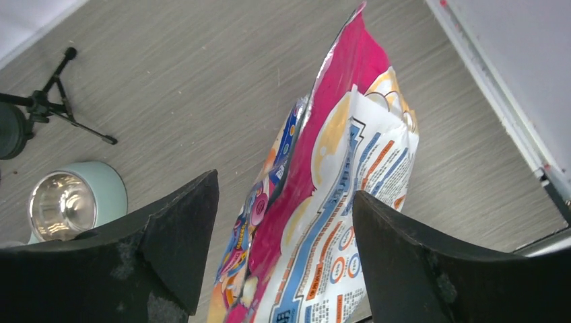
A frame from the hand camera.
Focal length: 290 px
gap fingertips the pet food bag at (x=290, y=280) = 3.4 in
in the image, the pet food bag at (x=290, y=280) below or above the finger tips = below
